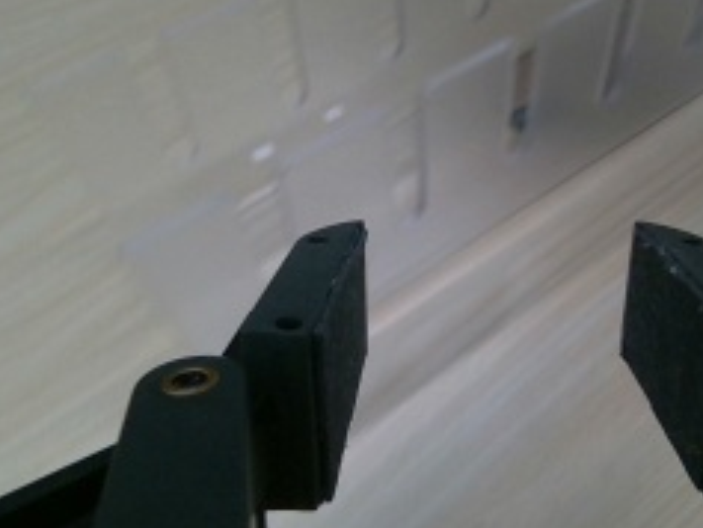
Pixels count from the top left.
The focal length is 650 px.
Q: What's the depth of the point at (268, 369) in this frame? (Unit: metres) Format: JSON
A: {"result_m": 0.078}
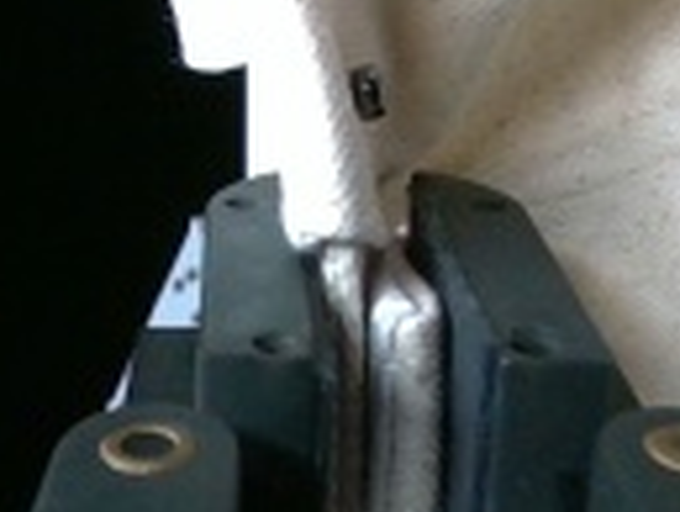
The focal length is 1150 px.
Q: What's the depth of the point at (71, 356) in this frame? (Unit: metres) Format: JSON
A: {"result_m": 1.236}
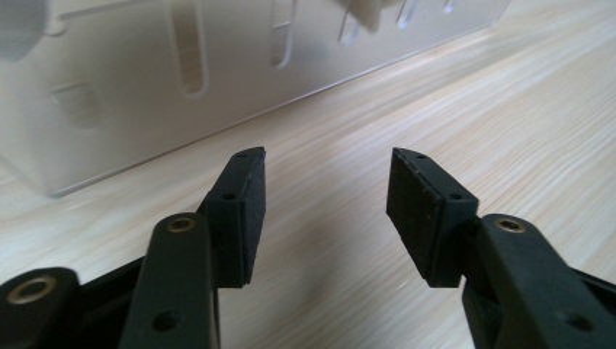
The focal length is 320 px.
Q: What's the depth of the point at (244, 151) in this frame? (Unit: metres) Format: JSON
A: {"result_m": 0.105}
